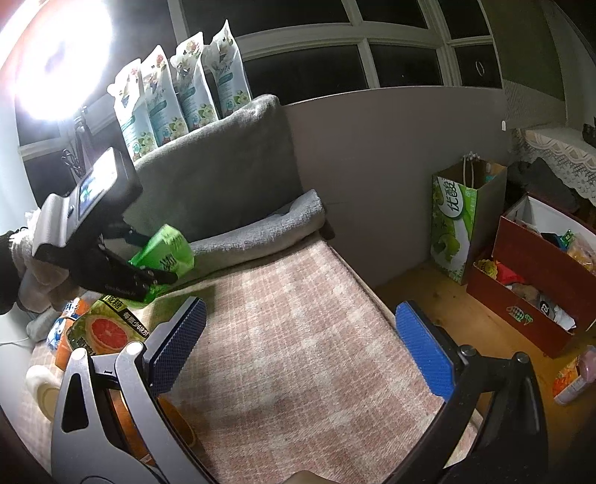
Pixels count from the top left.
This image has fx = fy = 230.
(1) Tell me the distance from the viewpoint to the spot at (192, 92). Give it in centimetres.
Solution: 33.6 centimetres
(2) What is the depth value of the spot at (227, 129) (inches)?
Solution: 11.2 inches
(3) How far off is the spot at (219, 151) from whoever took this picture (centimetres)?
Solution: 29.5 centimetres
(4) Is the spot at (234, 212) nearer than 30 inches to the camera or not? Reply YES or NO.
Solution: YES
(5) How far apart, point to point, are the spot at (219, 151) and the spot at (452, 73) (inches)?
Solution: 66.6 inches
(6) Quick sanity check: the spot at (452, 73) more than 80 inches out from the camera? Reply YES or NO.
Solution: NO
